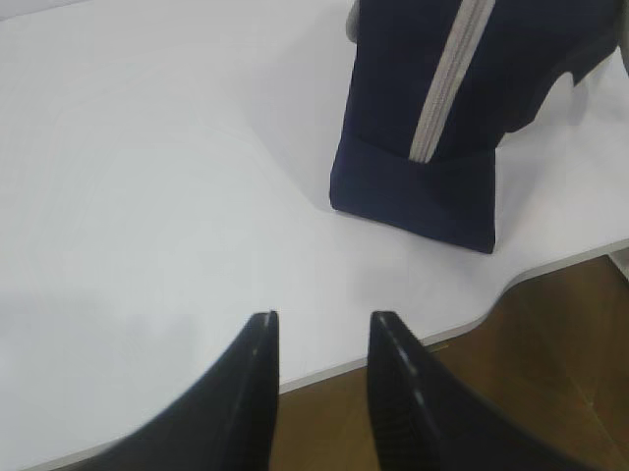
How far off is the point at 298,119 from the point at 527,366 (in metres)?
0.81

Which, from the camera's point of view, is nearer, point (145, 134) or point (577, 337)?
point (145, 134)

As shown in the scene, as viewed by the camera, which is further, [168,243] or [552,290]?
[552,290]

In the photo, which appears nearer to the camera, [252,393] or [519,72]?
[252,393]

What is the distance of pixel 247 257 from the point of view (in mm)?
401

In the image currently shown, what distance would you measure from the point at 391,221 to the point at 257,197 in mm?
125

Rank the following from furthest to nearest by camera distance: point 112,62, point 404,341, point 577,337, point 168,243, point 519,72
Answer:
1. point 577,337
2. point 112,62
3. point 168,243
4. point 519,72
5. point 404,341

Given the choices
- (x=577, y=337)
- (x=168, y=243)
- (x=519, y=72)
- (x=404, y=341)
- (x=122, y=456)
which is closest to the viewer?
(x=122, y=456)

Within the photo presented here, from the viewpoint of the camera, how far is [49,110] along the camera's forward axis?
542 mm

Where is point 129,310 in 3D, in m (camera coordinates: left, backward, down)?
(0.145, -0.380, 0.072)

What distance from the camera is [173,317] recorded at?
0.37m

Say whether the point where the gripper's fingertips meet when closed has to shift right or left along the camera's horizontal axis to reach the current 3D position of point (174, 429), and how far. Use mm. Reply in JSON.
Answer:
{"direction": "left", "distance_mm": 22}

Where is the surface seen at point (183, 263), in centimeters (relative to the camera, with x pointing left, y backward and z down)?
(10.9, -40.3, 3.7)

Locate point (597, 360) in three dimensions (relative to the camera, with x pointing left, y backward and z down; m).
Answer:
(-0.583, -1.008, 0.292)

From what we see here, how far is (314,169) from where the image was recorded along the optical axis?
1.491 feet

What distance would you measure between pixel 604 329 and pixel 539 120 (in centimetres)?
78.2

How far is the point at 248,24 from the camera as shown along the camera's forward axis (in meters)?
0.61

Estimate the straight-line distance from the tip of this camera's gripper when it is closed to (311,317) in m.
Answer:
0.25

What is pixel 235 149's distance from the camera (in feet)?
1.57

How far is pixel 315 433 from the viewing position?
0.94 m

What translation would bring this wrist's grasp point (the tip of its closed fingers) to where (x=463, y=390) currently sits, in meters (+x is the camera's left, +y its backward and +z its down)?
(-0.023, 0.037, -0.002)

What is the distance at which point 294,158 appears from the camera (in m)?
0.47

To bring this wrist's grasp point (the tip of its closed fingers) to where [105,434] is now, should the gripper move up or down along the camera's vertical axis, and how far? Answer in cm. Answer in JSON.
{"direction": "down", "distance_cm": 11.2}

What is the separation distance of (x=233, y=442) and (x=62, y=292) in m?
0.38

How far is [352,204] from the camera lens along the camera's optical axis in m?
0.40

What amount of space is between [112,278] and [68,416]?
109 millimetres

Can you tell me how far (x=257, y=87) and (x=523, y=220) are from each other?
0.31 meters
